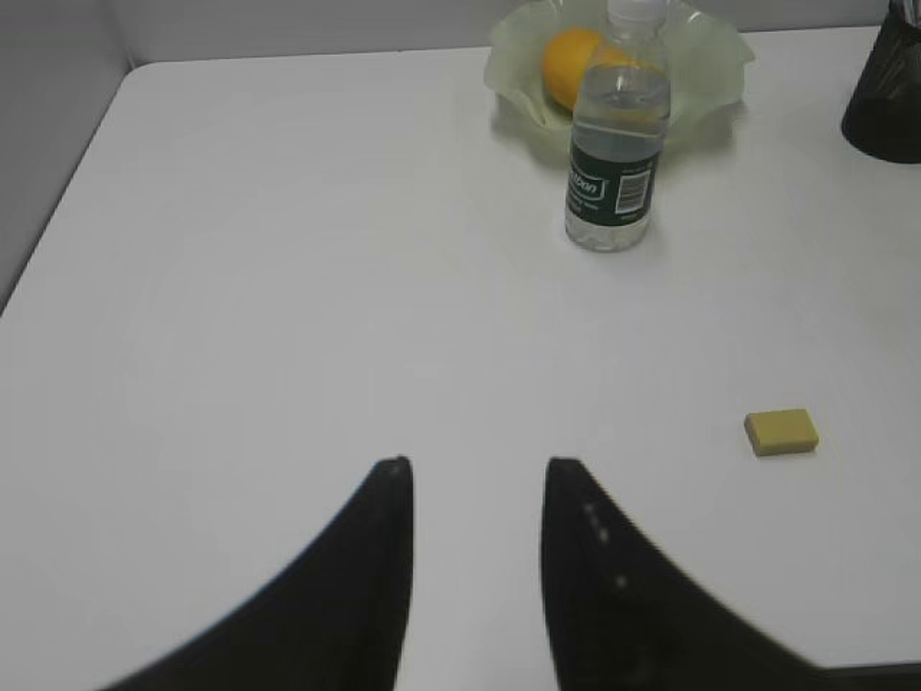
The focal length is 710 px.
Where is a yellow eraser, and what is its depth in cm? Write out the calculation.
Pixel: (779, 432)
Endpoints: (748, 435), (814, 429)
Size in pixels = √((814 - 748)² + (435 - 429)²) = 66 px
True size ≈ 3.4 cm
Depth = focal length × true size / size in pixels = 710 × 3.4 / 66 = 36.6 cm
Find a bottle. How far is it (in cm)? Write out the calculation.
Pixel: (622, 108)
Endpoints: (572, 121), (667, 128)
Size in pixels = √((667 - 572)² + (128 - 121)²) = 95 px
True size ≈ 5.7 cm
Depth = focal length × true size / size in pixels = 710 × 5.7 / 95 = 42.6 cm
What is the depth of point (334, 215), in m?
0.530
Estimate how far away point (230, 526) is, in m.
0.370
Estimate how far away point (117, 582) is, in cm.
35.3
